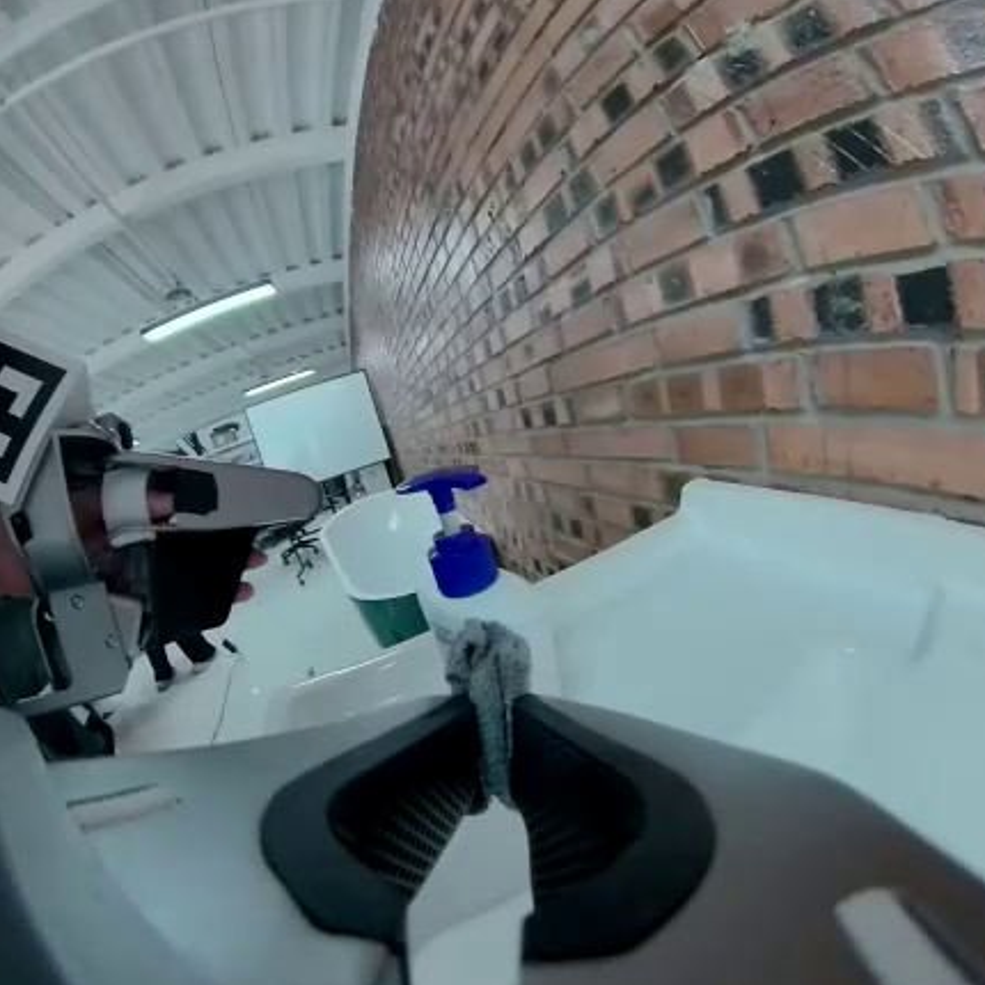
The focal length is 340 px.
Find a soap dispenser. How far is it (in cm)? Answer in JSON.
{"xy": [463, 589], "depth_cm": 14.8}
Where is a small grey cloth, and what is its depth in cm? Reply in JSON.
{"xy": [489, 667], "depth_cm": 10.1}
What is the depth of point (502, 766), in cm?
9.8
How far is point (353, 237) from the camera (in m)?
1.57
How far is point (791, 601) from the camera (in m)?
0.23
